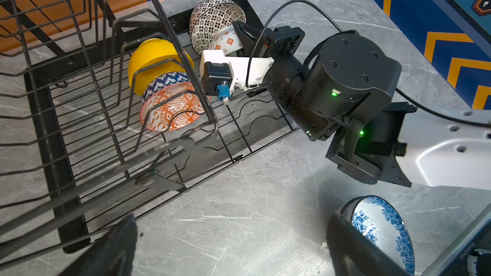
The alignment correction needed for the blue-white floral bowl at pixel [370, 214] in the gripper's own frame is 22.9 cm right and 19.6 cm down.
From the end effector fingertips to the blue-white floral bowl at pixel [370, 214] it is 33.9 cm.
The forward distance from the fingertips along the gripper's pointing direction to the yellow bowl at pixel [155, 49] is 24.7 cm.
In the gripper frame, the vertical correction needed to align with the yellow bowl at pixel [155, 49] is 3.5 cm up.
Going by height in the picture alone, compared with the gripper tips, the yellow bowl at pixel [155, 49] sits higher.
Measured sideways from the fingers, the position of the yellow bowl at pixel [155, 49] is 11.4 cm left.
